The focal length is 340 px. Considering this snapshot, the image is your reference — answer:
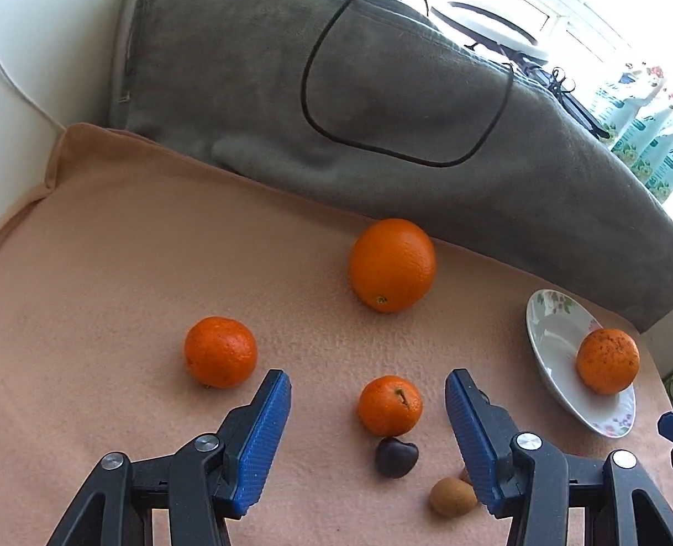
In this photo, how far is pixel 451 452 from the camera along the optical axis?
18.7 cm

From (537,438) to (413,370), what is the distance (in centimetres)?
15.9

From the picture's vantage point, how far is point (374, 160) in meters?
0.277

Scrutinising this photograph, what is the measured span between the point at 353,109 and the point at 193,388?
0.227 m

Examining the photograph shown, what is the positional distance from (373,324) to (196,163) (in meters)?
0.209

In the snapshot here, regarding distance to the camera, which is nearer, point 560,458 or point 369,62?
point 560,458

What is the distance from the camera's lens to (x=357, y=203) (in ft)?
0.967

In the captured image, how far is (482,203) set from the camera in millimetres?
281

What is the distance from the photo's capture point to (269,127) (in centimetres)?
27.4

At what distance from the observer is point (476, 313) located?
0.291m

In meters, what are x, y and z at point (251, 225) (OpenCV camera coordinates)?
(-0.070, -0.039, 0.270)

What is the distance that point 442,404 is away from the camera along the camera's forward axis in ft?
0.695

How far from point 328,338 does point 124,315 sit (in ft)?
0.441

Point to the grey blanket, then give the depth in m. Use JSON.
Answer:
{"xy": [377, 88], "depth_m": 0.232}

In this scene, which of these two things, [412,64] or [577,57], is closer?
[412,64]

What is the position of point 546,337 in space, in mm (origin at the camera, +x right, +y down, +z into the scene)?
(213, 65, 293)

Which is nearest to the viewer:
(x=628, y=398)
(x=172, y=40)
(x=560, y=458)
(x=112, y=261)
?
(x=560, y=458)

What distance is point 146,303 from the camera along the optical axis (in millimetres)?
190
